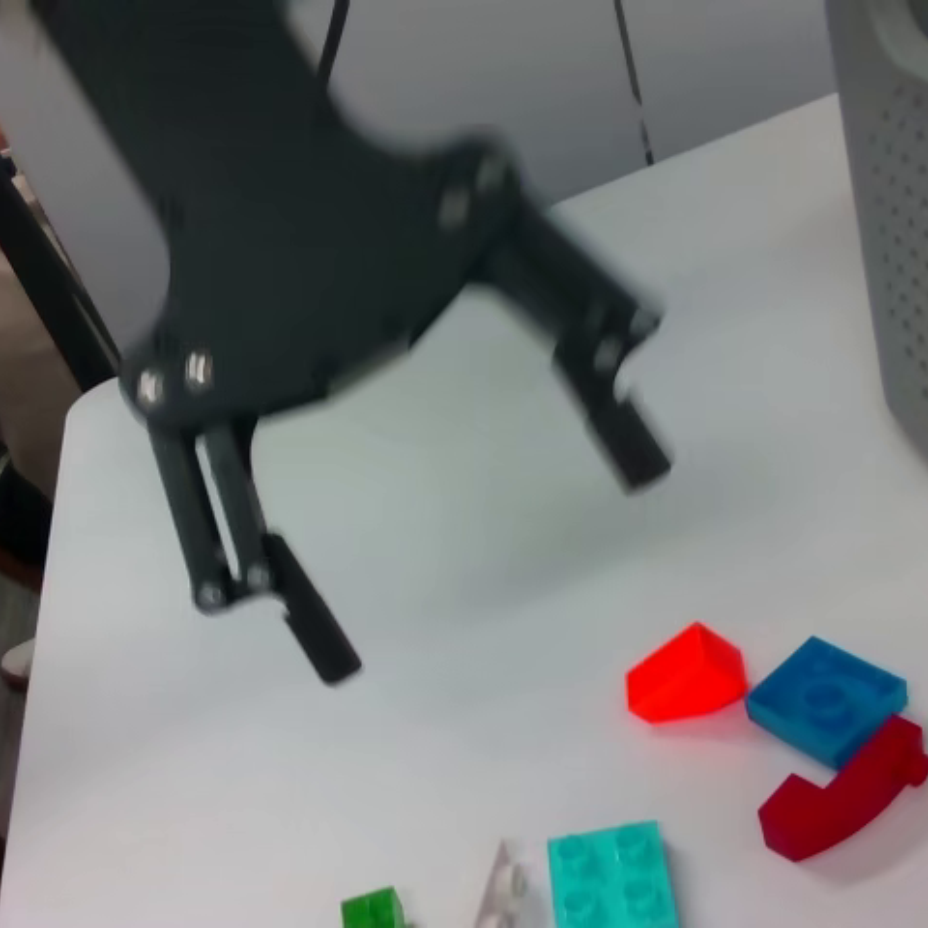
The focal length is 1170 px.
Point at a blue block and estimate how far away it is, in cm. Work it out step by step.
Pixel: (828, 696)
Edges: (774, 671), (877, 729)
Size in pixels = sqrt((877 - 774)^2 + (729 - 671)^2) = 118 px
Physical size ≈ 3.3 cm
Distance from the camera = focal length * physical size / size in pixels = 1170 * 3.3 / 118 = 32.7 cm
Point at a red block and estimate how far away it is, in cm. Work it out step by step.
Pixel: (807, 820)
Edges: (764, 839), (920, 747)
Size in pixels = sqrt((920 - 764)^2 + (839 - 747)^2) = 181 px
Physical size ≈ 4.9 cm
Distance from the camera = focal length * physical size / size in pixels = 1170 * 4.9 / 181 = 31.7 cm
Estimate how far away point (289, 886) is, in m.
0.364
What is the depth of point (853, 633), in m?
0.371
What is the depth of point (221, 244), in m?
0.283
